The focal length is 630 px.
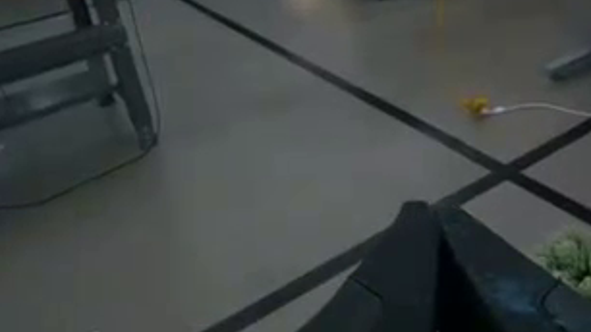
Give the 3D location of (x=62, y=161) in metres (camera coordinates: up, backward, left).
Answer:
(0.026, -2.874, 0.989)

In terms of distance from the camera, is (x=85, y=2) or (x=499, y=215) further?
(x=85, y=2)

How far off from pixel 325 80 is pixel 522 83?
998 millimetres

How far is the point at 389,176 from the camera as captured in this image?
241.1cm

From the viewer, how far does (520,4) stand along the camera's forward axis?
12.524 ft

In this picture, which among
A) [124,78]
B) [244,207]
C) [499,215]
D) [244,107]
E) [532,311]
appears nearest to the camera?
[532,311]

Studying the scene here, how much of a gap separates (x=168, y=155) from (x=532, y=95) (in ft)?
5.440

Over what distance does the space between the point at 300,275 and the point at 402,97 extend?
1263mm

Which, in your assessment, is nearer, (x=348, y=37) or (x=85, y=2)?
(x=85, y=2)

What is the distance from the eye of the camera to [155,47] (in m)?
3.955

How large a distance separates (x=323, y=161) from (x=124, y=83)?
90.2 cm

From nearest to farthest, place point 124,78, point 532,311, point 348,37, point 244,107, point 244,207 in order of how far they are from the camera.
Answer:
1. point 532,311
2. point 244,207
3. point 124,78
4. point 244,107
5. point 348,37

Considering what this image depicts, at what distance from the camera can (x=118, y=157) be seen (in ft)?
9.326

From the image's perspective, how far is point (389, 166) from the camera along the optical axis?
2.478m

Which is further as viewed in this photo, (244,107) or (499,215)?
(244,107)

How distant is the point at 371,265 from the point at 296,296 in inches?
75.11

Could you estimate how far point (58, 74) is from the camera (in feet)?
9.018

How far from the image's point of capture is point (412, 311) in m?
0.067

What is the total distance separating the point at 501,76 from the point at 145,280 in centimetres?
191.9

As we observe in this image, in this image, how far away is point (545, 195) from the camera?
7.067 ft

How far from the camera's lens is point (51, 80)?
2738 millimetres

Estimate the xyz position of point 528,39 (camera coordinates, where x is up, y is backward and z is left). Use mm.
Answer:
(707, -3324, -1302)

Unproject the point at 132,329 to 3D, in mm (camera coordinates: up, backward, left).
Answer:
(-476, -1948, 467)
